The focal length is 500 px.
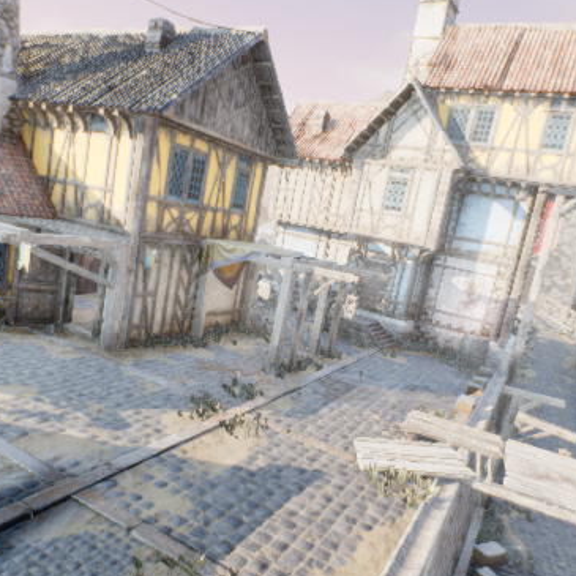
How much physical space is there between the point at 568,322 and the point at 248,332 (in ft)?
103

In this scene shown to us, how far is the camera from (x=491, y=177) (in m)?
19.0

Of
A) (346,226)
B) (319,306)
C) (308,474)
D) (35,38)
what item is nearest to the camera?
(308,474)

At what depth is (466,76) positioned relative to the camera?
19.3 m

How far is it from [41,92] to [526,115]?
51.6 ft

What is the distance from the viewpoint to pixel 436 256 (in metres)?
20.4

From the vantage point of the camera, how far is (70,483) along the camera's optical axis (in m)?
6.72

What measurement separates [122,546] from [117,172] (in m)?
9.36

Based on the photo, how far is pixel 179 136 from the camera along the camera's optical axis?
13249 mm

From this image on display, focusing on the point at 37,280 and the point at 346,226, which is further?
the point at 346,226

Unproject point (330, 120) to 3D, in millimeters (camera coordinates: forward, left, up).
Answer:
(24373, -2020, 7901)

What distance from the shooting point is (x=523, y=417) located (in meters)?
13.7

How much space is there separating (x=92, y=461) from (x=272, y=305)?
16.8 m

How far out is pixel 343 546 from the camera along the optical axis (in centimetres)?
658

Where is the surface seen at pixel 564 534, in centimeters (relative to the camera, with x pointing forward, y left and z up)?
(1444, -799, -714)

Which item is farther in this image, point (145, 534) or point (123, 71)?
point (123, 71)

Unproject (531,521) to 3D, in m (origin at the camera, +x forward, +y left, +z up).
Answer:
(14.72, -7.17, -6.91)

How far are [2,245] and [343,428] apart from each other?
9.67 meters

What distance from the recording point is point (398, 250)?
20030 millimetres

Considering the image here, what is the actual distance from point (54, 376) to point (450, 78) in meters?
17.2

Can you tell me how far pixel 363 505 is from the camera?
25.2ft

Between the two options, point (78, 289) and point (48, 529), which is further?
point (78, 289)

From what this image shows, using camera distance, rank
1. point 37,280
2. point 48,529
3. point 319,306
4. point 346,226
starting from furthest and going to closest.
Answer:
point 346,226 → point 319,306 → point 37,280 → point 48,529
